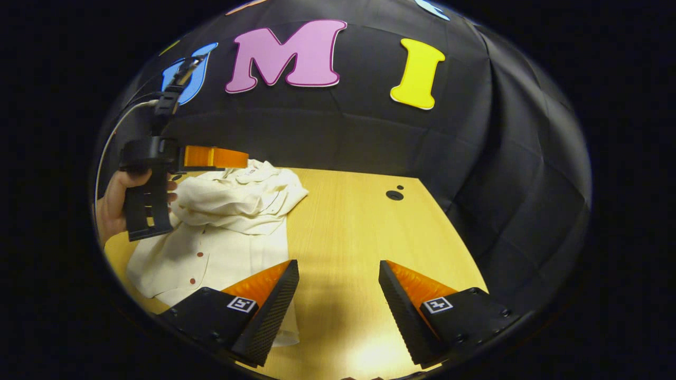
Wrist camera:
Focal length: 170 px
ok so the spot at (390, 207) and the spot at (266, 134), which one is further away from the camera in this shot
spot at (266, 134)
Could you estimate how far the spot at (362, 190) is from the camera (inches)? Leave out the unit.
18.2
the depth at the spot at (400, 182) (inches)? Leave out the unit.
20.2
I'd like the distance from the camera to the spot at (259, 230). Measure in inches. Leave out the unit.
11.5
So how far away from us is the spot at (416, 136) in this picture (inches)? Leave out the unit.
19.0
